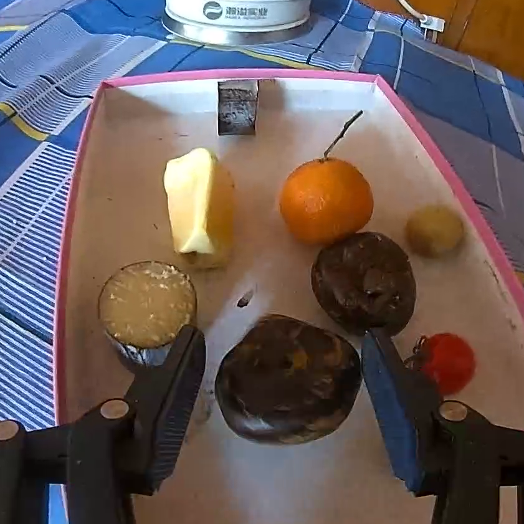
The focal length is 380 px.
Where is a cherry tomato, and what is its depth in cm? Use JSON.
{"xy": [445, 352], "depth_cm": 13.2}
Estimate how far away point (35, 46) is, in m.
0.261
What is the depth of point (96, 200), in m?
0.171
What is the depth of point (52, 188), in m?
0.185
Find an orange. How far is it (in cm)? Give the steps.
Pixel: (327, 201)
Opposite edges: (283, 218), (366, 181)
Span in the image = sqrt((366 - 283)^2 + (218 - 181)^2) = 91 px
True span: about 4.0 cm
Distance = focal length * true span / span in the image = 380 * 4.0 / 91 = 16.7 cm
